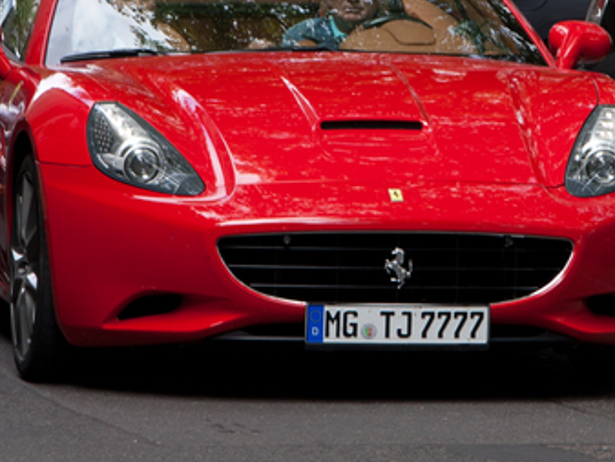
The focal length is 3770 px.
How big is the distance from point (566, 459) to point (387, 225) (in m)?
1.14

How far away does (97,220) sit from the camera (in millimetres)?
10854

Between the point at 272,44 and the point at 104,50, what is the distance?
23.2 inches

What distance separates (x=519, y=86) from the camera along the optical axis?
12.0 metres

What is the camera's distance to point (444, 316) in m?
10.9

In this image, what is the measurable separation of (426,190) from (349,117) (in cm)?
54

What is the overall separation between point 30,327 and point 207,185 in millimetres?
919

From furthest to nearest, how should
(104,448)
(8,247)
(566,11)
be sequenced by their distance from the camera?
1. (566,11)
2. (8,247)
3. (104,448)

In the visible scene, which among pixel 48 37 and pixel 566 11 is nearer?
pixel 48 37

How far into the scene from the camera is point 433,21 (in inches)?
515

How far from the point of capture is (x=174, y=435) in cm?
1031

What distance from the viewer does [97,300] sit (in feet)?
35.8

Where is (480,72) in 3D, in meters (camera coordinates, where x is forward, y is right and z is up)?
(12.29, 0.57, 0.52)

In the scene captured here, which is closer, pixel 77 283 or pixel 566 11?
pixel 77 283

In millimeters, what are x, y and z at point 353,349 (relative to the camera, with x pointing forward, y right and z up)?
(10908, 132, -343)

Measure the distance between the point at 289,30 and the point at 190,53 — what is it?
1.58 ft

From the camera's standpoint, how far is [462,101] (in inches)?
459

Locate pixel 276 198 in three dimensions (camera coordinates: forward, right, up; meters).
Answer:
(10.78, -0.09, 0.09)

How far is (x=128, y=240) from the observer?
35.4ft

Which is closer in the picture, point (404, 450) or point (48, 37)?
point (404, 450)

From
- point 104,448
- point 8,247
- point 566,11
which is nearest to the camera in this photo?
point 104,448

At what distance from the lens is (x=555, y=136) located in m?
11.3

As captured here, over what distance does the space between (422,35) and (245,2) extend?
0.62 m
